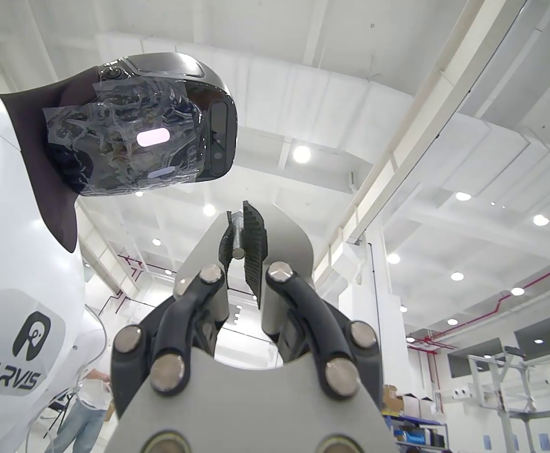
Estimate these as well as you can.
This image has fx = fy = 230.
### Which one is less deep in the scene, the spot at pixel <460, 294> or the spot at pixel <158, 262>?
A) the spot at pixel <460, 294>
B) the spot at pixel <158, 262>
A)

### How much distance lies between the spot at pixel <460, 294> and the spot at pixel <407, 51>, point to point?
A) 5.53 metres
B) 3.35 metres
A)

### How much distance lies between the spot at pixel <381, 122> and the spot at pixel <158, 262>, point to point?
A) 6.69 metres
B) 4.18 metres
A)

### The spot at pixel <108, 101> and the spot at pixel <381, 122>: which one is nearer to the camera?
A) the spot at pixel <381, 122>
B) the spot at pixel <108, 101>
B)

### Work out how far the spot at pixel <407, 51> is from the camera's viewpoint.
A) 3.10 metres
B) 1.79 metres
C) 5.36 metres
A)

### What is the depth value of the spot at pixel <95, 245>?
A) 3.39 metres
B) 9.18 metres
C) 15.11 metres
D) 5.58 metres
D)

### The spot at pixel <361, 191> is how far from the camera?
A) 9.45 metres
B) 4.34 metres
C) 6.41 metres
B)

